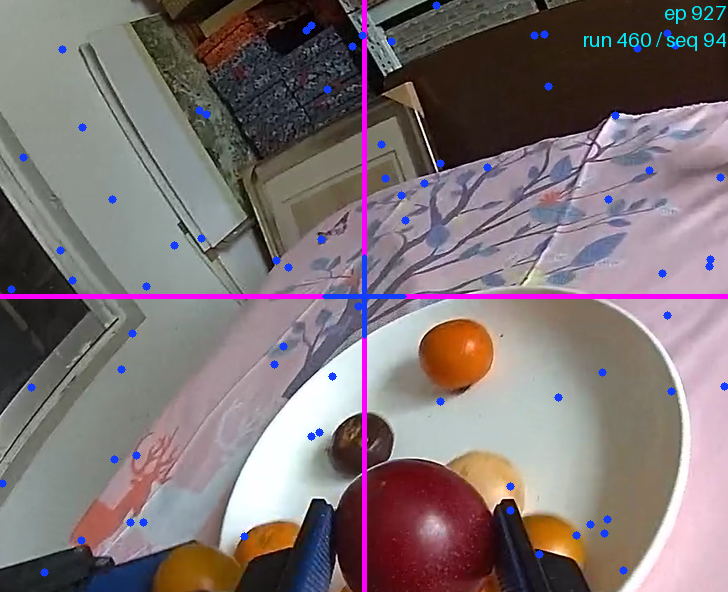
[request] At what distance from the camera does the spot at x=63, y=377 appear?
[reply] roughly 1251 millimeters
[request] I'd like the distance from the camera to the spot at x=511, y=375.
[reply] roughly 290 millimeters
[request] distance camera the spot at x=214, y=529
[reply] roughly 333 millimeters
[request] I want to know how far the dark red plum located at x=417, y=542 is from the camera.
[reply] roughly 103 millimeters
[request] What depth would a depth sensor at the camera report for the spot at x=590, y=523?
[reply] roughly 186 millimeters
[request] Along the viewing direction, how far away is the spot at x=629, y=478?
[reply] roughly 186 millimeters
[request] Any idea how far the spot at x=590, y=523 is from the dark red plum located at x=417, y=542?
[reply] roughly 126 millimeters
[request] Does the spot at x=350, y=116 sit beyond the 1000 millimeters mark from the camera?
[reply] yes
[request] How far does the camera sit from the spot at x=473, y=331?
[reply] roughly 291 millimeters
